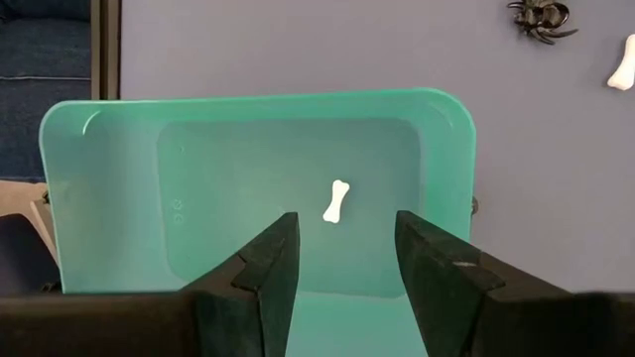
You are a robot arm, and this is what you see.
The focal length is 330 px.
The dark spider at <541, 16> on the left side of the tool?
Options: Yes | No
No
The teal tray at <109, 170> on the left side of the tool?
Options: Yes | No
Yes
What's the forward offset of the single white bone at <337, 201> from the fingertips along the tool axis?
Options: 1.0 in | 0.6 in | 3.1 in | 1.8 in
3.1 in
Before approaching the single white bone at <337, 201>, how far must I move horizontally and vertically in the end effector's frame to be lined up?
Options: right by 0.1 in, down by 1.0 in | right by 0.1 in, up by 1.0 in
right by 0.1 in, down by 1.0 in
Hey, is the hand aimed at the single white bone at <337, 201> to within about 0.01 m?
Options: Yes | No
No
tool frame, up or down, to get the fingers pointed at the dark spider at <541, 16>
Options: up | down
up
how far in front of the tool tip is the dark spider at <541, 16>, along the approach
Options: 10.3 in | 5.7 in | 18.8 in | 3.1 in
3.1 in
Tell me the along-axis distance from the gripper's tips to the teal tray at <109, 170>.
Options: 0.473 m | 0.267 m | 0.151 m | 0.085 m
0.085 m
